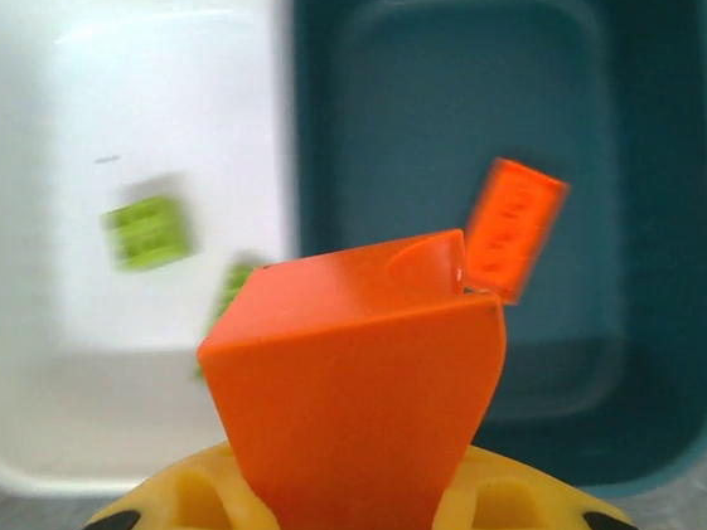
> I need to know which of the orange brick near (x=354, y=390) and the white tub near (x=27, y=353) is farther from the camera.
The white tub.
